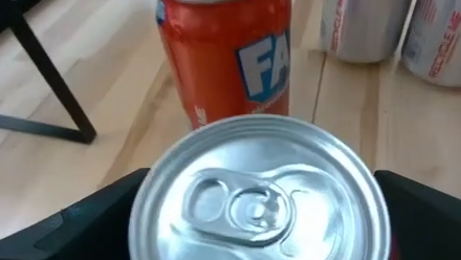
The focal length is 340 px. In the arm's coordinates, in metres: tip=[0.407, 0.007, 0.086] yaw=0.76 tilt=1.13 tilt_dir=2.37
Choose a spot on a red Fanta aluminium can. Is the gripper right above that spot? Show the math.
Red Fanta aluminium can: at (261, 215)
Where the gripper would land: (264, 183)
Error right in the picture ≈ -0.001 m
Error up in the picture ≈ -0.026 m
Picture right, in the arm's axes = (cos(yaw), sin(yaw)) = (cos(0.76), sin(0.76)) = (0.725, 0.689)
Picture up, in the arm's axes = (-sin(yaw), cos(yaw)) = (-0.689, 0.725)
Move = error right × picture right + error up × picture up = -0.001 × (0.725, 0.689) + (-0.026) × (-0.689, 0.725) = (0.017, -0.020) m
Target = tip + move = (0.407, 0.007) + (0.017, -0.020) = (0.424, -0.013) m
Length of the move = √(0.017² + (-0.020)²) = 0.026 m
Lined up (within 0.02 m)? 0.026 ≥ 0.02, so no
